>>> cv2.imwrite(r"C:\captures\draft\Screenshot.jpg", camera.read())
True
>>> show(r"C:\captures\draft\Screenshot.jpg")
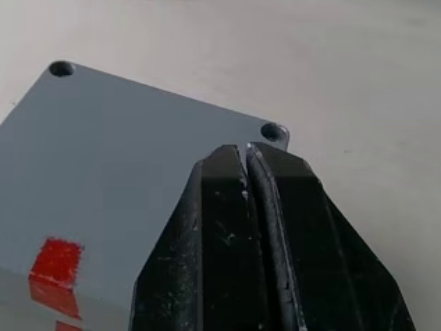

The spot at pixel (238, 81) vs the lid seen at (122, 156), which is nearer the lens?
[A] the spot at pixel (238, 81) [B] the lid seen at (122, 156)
B
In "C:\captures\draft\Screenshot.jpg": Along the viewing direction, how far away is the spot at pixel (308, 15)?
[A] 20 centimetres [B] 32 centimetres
B
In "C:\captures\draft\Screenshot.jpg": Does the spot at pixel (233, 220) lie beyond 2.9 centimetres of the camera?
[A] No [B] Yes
B
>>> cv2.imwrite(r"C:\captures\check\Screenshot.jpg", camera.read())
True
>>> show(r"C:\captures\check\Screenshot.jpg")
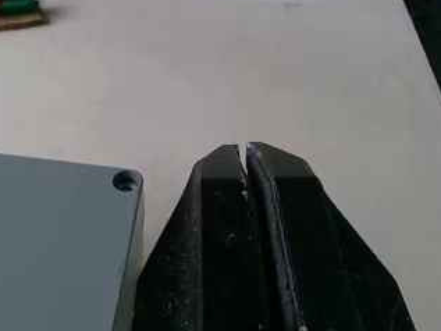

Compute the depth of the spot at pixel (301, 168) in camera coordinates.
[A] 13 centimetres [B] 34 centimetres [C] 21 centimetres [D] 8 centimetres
D
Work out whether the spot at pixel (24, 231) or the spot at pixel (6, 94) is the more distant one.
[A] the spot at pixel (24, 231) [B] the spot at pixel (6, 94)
B
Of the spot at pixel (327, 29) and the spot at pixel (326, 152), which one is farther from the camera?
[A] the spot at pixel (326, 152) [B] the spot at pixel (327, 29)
B
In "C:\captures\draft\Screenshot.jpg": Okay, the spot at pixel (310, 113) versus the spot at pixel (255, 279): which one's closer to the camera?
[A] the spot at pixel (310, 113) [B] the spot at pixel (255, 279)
B
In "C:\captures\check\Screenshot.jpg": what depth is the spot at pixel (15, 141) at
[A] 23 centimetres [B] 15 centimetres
A
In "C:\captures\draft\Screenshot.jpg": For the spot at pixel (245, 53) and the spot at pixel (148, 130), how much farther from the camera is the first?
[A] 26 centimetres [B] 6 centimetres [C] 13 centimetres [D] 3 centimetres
C
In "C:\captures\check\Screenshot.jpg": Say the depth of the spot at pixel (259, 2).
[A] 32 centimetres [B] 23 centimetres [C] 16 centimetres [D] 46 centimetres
A
